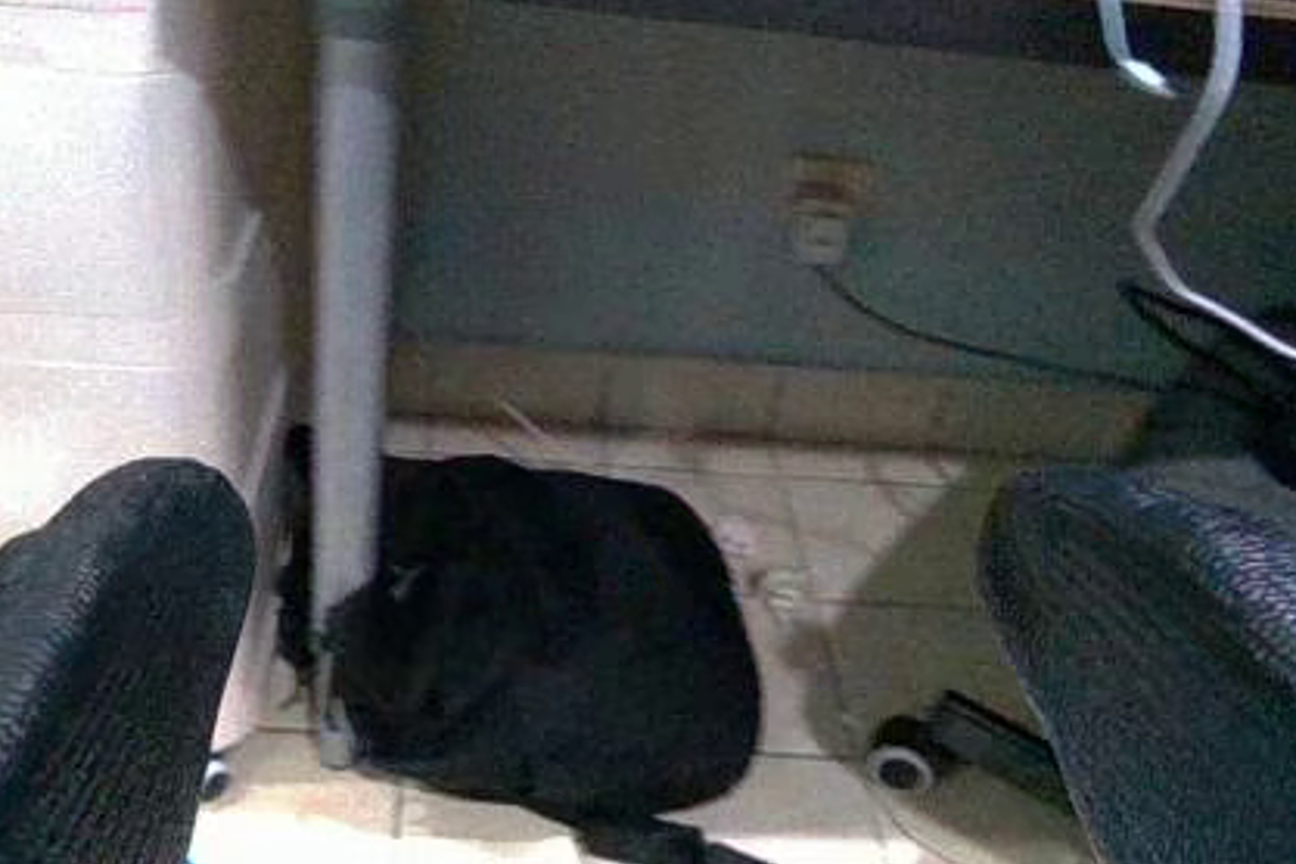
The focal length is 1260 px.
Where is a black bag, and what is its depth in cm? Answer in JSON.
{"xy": [539, 651], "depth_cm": 92.6}
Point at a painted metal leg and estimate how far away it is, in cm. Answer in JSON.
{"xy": [362, 20], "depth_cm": 63.2}
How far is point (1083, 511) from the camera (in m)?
0.087
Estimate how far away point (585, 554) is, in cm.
100.1
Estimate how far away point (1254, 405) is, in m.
0.726
